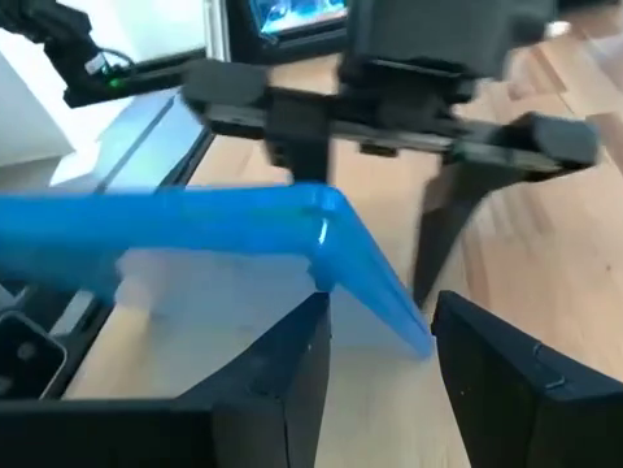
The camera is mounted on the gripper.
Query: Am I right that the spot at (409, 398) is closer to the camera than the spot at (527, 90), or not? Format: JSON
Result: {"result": true}
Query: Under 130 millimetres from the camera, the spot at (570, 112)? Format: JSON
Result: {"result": false}
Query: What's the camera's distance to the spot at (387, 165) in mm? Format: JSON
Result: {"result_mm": 312}
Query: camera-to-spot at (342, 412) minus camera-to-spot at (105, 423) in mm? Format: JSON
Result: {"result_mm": 145}
